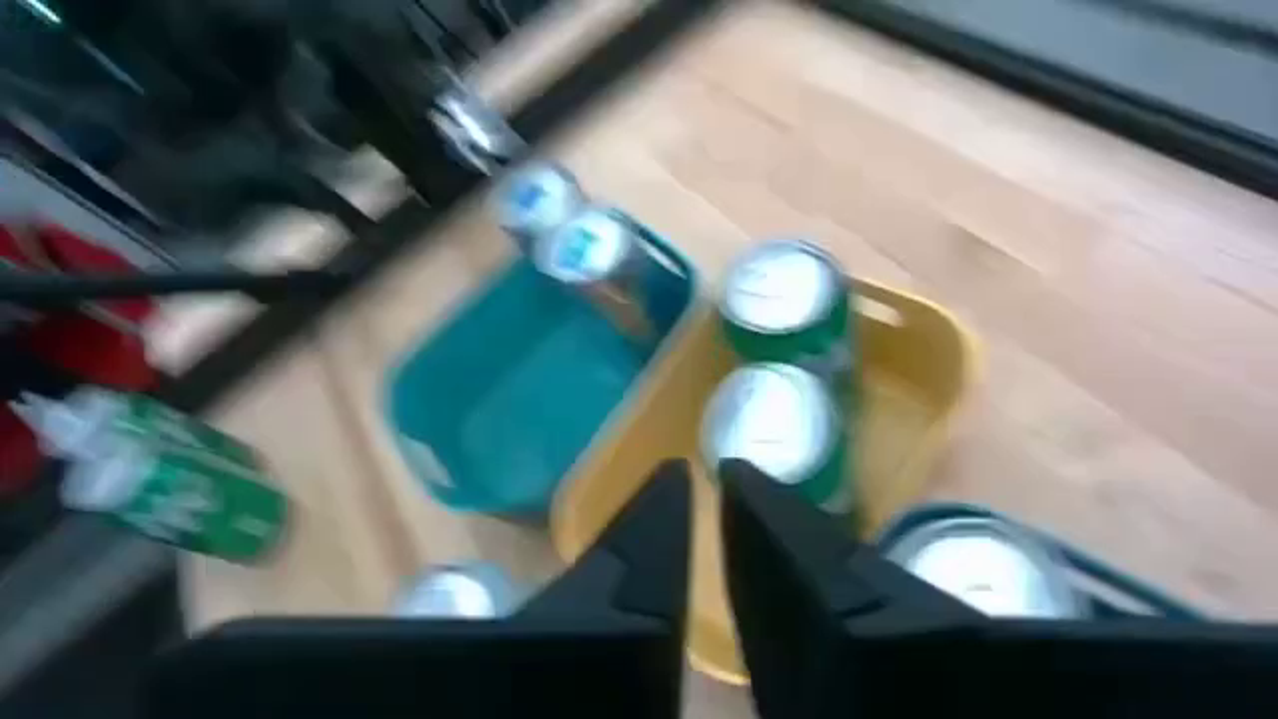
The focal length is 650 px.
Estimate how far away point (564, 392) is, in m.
0.46
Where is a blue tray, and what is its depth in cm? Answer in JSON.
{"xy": [508, 388], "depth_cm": 48.1}
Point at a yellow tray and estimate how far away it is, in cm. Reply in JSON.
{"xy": [915, 342], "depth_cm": 34.3}
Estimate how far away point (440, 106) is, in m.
0.56
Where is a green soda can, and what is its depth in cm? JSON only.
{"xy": [783, 302], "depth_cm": 28.5}
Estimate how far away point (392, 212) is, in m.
0.61
